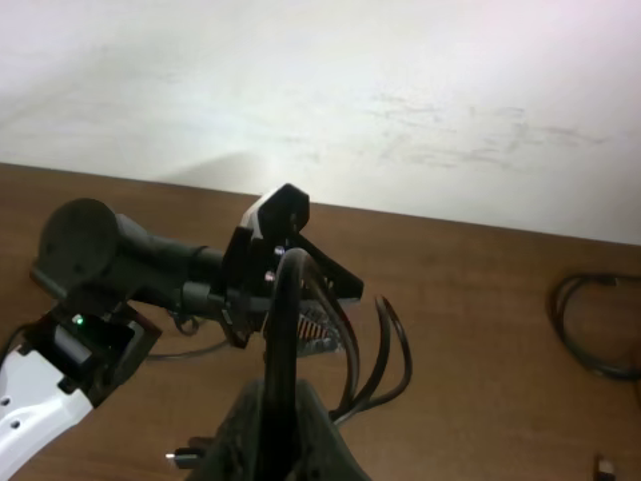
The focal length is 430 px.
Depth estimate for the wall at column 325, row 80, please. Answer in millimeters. Around 463 mm.
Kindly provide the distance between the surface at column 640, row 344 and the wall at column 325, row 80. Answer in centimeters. Around 52.3 cm.
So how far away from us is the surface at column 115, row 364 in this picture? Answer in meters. Around 0.311 m.
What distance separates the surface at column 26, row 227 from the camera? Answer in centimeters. Around 57.7 cm.
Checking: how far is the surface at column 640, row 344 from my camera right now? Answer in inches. Around 23.3 in.
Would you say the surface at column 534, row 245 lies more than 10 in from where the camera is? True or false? True.
